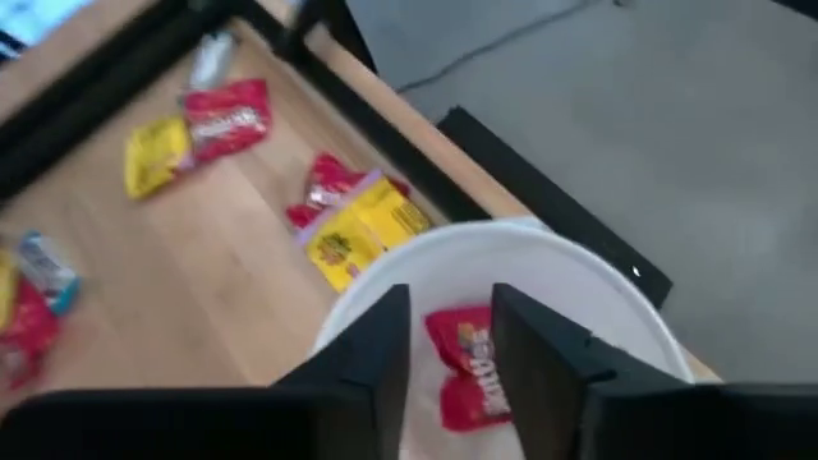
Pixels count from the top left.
To drag the red sweet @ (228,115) toward the centre of the photo, which way should it be pulled, left or right?
a) left
b) right
b) right
If this photo were flipped top-to-bottom, which side of the red sweet would the red candy @ (476,409) be on: left or right?
a) right
b) left
a) right
Under the convention that brightness falls off with distance from the lens in a depth image, which object shows up more dimly, the red candy @ (476,409) or the red sweet?
a) the red candy
b) the red sweet
b) the red sweet
If this photo were rotated 180 degrees, which would then sit nearer the bottom edge, the red sweet or the red candy @ (476,409)?
a) the red sweet
b) the red candy
a) the red sweet
Reading the photo as a north-up map, which of the red sweet or the red candy @ (476,409) would you reach first when walking in from its northern edge?
a) the red sweet
b) the red candy
a) the red sweet
